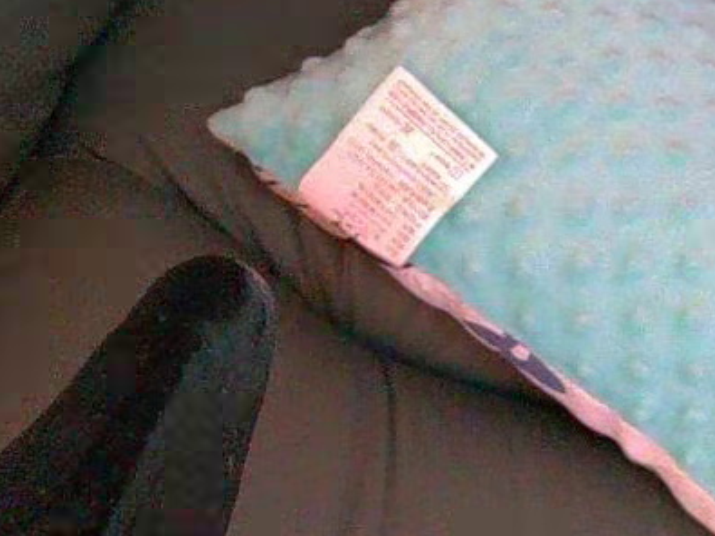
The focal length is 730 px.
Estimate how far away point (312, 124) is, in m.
0.268
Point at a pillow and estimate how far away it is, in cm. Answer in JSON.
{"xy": [685, 156], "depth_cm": 27.4}
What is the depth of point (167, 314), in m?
0.083
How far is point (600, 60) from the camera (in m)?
0.280
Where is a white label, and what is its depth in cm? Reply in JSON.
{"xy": [404, 162], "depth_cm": 26.0}
